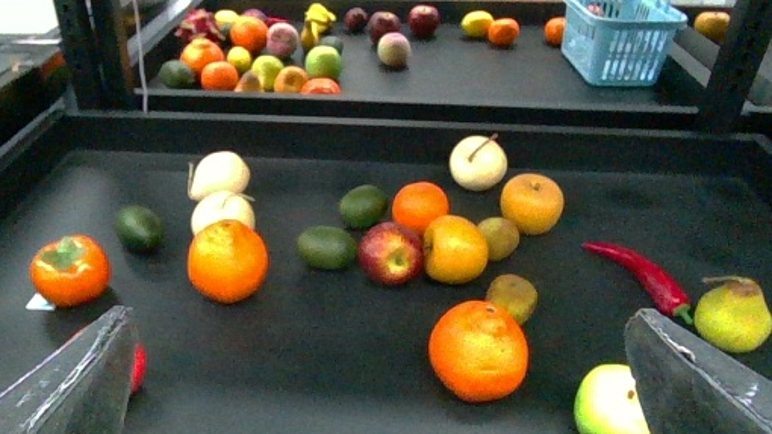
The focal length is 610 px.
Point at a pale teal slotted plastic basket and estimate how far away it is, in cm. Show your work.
Location: (618, 46)
Endpoints: (566, 23), (686, 23)
Size in the image = 686 − 566 = 120 px
Actual size ≈ 28.4 cm
Distance from the camera = focal length × actual size ÷ size in the image = 610 × 28.4 ÷ 120 = 144.4 cm
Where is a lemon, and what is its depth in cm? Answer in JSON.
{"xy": [476, 23], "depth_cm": 186.9}
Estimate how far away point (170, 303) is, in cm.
74.9
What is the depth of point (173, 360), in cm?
66.9
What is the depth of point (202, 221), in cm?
80.2
